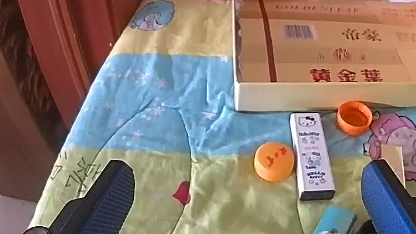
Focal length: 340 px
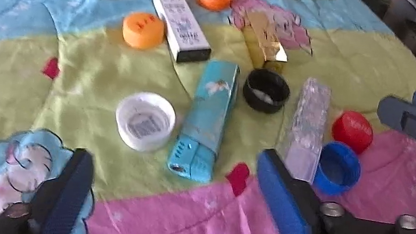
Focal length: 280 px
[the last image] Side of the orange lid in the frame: left.
